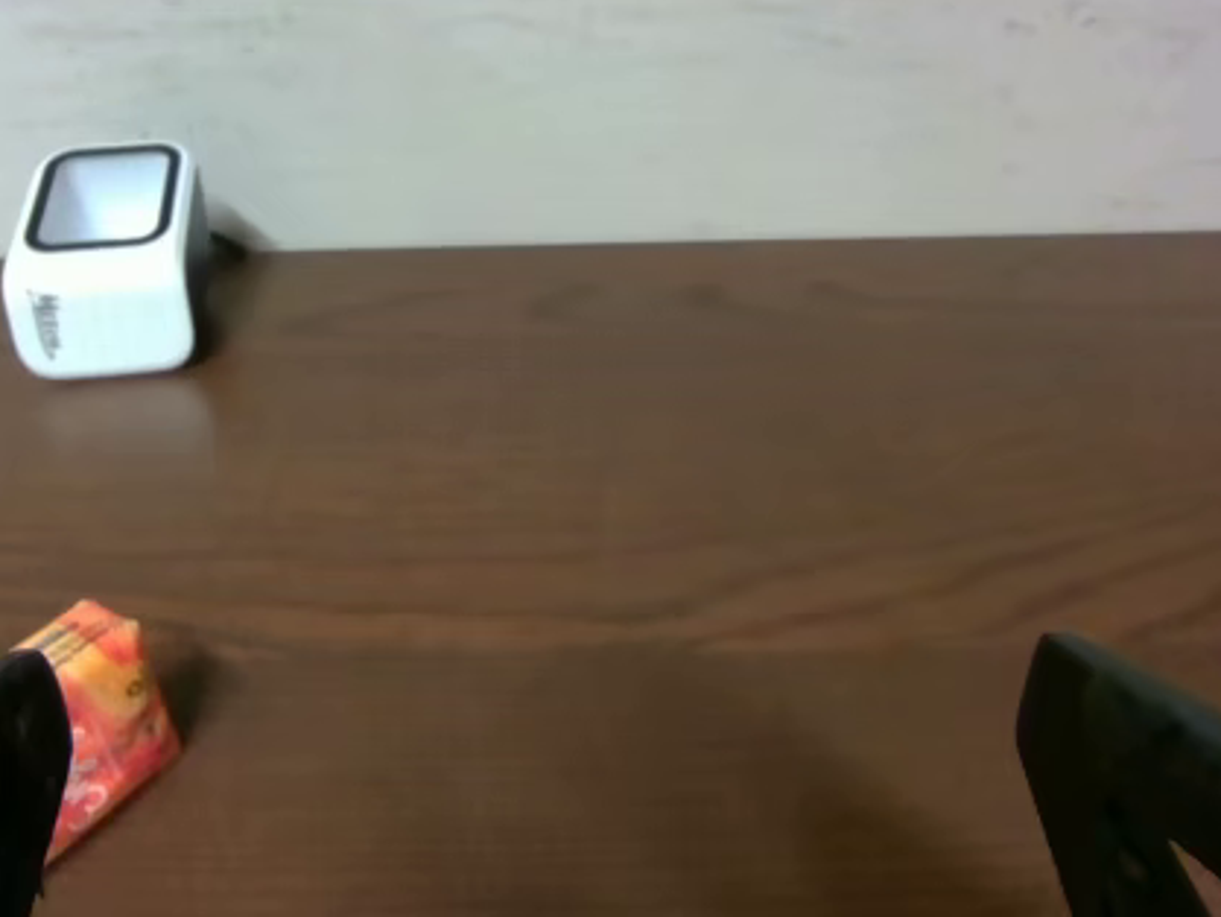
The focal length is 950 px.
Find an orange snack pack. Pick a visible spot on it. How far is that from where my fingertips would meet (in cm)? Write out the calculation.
Where the fingertips would meet: pixel (524, 734), depth ≈ 9.5 cm
Orange snack pack: pixel (89, 638), depth ≈ 25.5 cm
Forward = object depth − fingertip depth = 25.5 − 9.5 = 16.0 cm
Right of the fingertips ≈ -11.8 cm
Down from the fingertips ≈ 3.3 cm
Total distance = √(forward² + right² + down²) = √(16.0² + (-11.8)² + 3.3²) = 20.2 cm
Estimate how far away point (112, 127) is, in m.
0.568
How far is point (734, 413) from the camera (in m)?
0.434
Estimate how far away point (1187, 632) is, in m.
0.312
